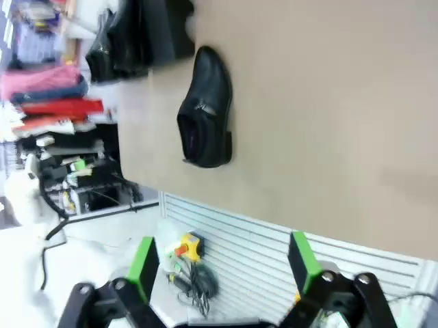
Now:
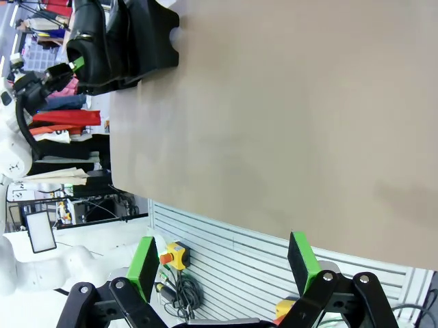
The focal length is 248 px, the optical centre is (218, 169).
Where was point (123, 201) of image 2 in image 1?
[127, 189]
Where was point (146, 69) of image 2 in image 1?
[160, 59]
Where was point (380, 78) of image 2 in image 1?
[408, 81]
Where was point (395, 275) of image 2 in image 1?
[408, 264]
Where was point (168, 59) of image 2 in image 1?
[183, 49]
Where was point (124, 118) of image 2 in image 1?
[133, 109]
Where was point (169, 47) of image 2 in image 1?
[184, 36]
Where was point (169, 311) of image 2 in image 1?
[182, 300]
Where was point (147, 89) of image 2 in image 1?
[159, 78]
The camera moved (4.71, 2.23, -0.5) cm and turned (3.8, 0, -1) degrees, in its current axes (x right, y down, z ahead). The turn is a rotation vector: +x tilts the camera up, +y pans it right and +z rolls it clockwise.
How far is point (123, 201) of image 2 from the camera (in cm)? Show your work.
In image 1: (127, 189)
Lens distortion: too large to triangulate
Depth ≈ 318.2 cm
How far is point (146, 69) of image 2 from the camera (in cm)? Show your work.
In image 1: (160, 59)
Lens distortion: too large to triangulate
Depth ≈ 59.6 cm
